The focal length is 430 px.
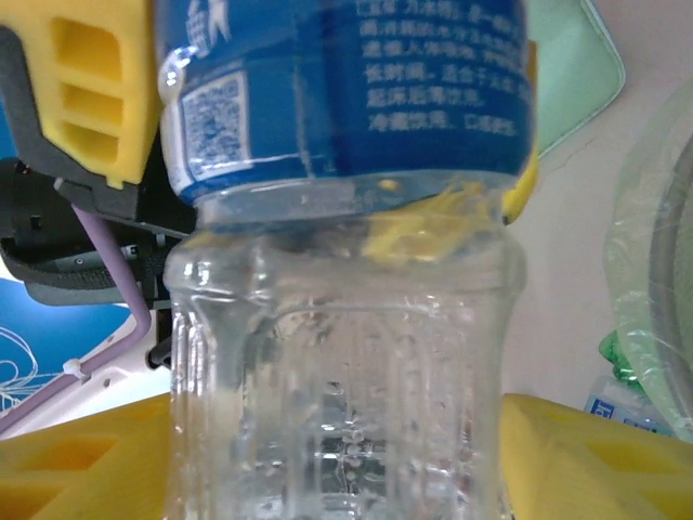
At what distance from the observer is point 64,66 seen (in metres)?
0.070

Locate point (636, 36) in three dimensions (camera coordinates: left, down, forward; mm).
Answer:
(-343, -263, 496)

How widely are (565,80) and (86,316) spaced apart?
2.106ft

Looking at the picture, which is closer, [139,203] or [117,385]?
[139,203]

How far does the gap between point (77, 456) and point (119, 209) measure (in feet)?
0.188

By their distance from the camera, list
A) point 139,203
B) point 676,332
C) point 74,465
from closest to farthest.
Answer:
point 74,465 < point 139,203 < point 676,332

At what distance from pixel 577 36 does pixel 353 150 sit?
0.471 m

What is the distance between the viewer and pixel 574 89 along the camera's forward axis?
17.94 inches

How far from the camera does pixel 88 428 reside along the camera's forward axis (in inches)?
2.84

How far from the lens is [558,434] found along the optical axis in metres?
0.071

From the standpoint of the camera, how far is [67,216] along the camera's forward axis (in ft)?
0.569

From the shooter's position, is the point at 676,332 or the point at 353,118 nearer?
the point at 353,118

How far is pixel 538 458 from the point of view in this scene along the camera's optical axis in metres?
0.076

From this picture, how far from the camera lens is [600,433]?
72mm

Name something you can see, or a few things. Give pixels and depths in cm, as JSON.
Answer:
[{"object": "blue label", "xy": [356, 87], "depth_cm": 4.7}]

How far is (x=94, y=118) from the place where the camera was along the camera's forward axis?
0.080 meters

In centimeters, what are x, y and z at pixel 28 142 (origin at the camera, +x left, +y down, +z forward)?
(6.5, -2.4, 8.6)
